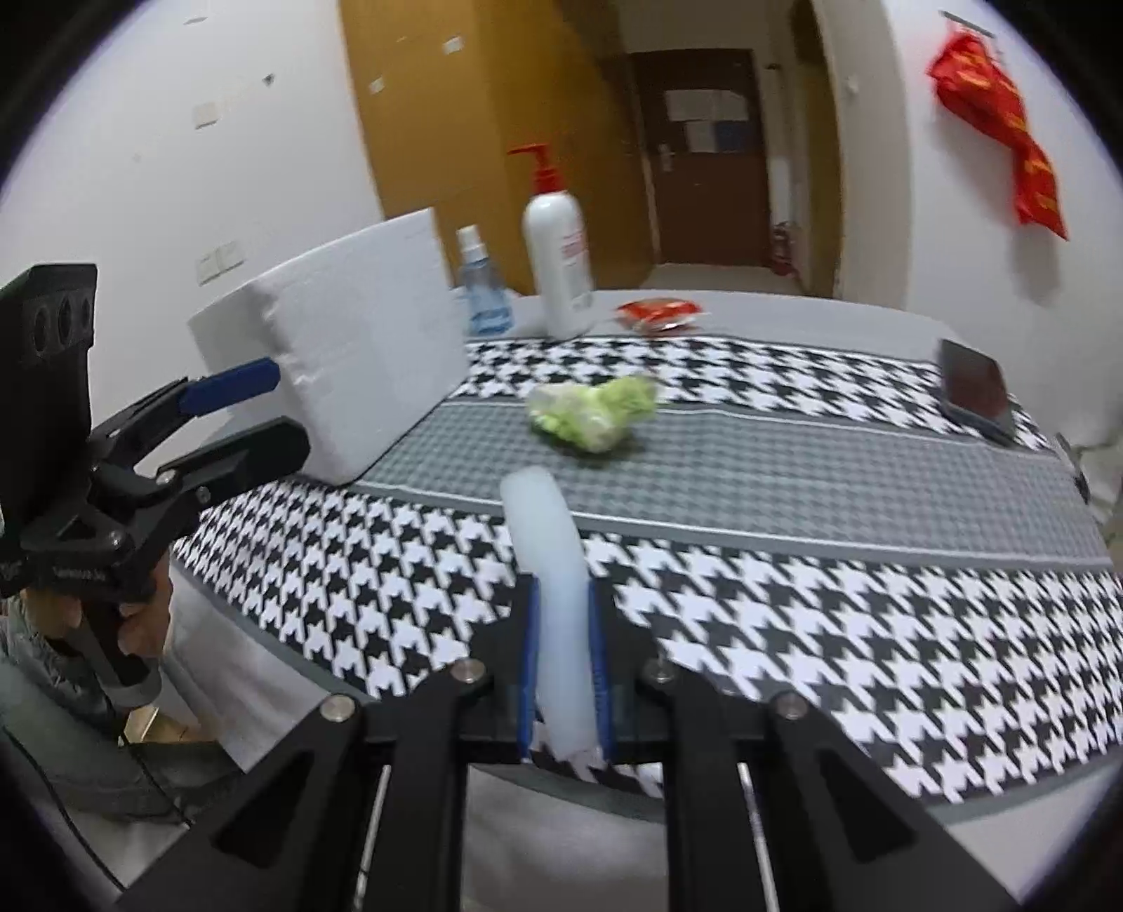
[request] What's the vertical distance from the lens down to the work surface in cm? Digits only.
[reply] 15.9
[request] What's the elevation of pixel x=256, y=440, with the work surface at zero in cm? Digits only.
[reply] 11.7
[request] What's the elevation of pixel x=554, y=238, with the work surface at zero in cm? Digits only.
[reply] 10.3
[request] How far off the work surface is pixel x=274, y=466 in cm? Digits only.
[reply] 10.7
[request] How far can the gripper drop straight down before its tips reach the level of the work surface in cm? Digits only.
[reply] 5.0
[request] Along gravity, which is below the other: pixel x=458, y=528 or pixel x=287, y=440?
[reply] pixel x=458, y=528
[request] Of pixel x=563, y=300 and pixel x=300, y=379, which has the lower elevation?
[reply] pixel x=563, y=300
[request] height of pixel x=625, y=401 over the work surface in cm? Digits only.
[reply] 3.8
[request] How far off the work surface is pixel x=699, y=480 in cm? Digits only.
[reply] 0.0
